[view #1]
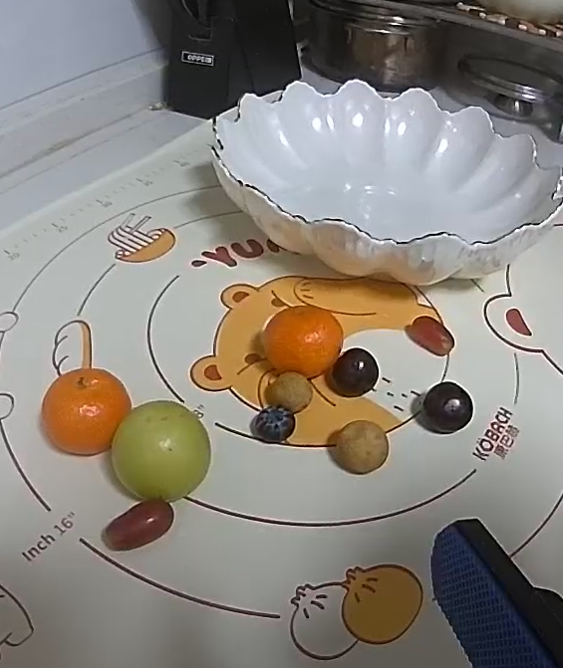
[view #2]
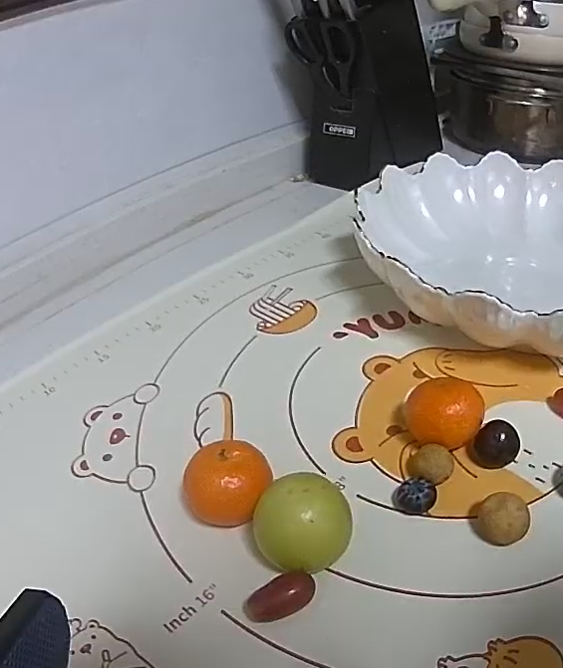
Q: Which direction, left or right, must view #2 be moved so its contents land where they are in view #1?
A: left
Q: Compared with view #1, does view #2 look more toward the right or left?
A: left
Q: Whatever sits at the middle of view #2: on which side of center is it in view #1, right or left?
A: left
